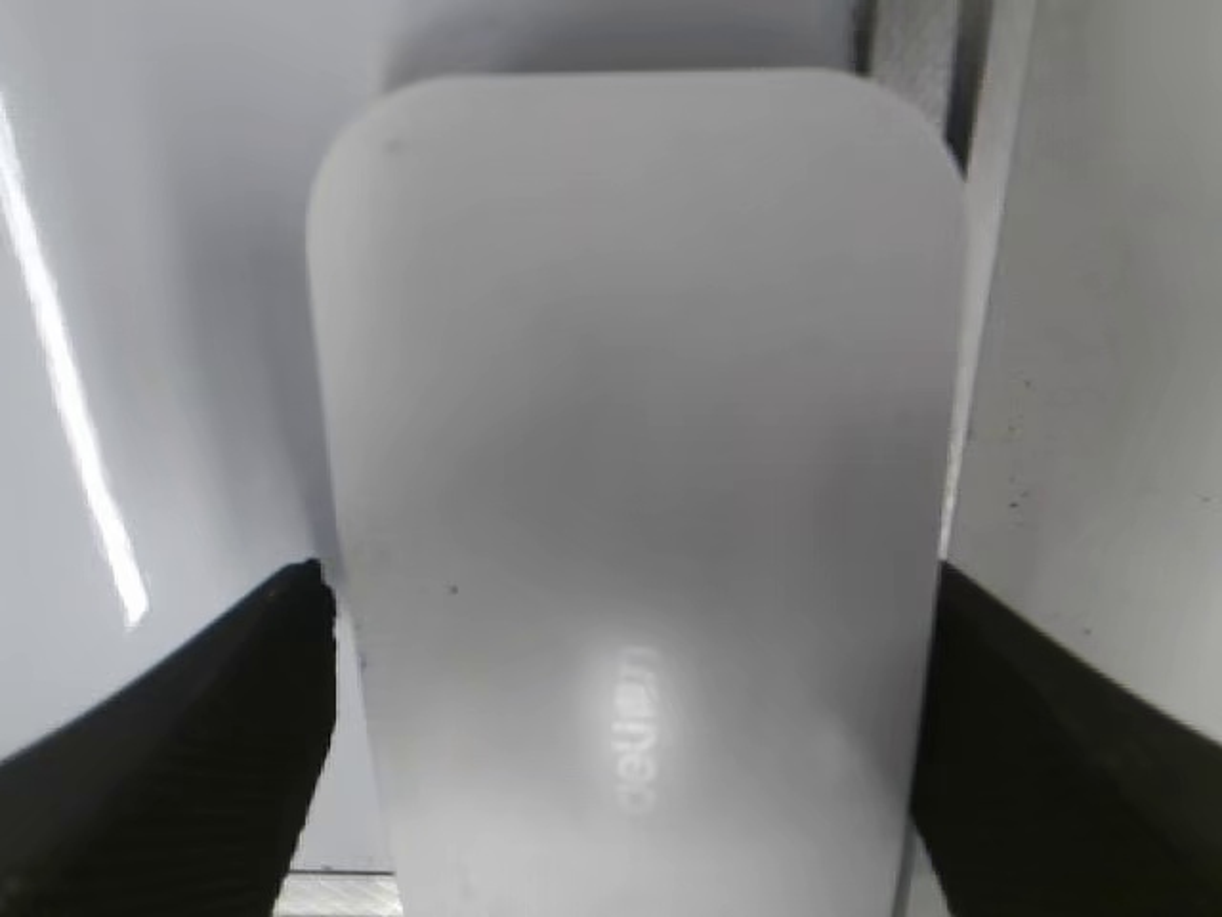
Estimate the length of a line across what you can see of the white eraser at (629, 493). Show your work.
True span ~ 6.3 cm
Endpoints: (335, 493), (942, 493)
Span in the image = 942 - 335 = 607 px
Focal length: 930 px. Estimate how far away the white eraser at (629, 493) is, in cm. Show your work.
Depth = focal length * true span / span in the image = 930 * 6.3 / 607 = 9.7 cm
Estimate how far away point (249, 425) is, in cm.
12.8
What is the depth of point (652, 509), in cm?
9.6
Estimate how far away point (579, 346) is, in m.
0.091
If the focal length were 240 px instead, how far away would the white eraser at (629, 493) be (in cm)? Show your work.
Depth = focal length * true span / span in the image = 240 * 6.3 / 607 = 2.5 cm
